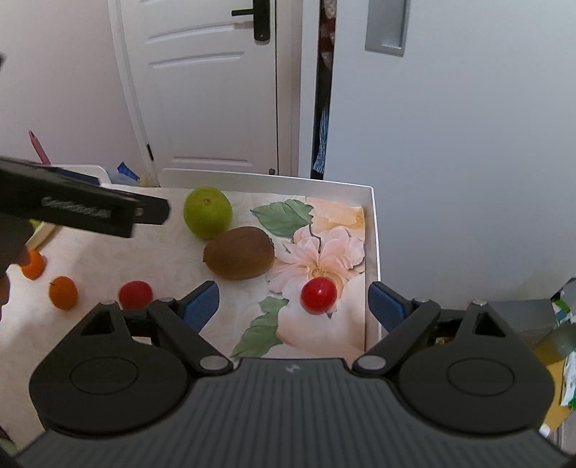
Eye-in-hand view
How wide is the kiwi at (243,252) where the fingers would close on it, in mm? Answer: 66
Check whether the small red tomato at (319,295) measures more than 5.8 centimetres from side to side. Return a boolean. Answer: False
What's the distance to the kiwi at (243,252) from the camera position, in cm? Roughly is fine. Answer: 23
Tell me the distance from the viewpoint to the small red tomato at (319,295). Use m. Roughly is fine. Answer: 0.21
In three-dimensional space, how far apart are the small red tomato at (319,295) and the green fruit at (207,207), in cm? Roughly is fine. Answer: 14
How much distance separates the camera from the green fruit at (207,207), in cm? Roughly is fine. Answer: 26
